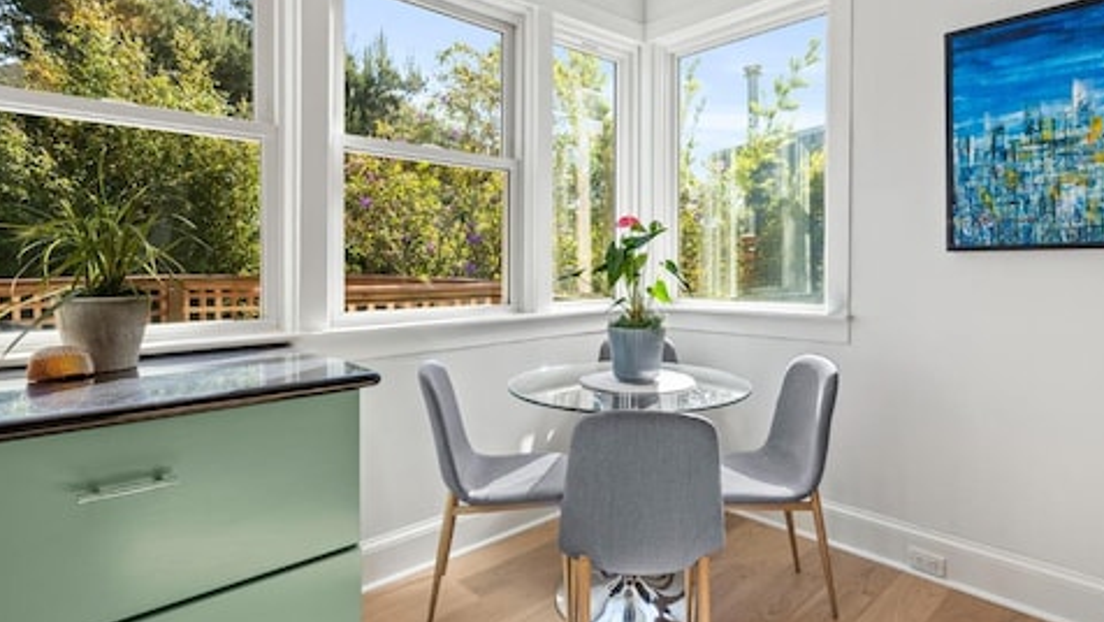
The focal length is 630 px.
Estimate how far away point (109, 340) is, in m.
1.600
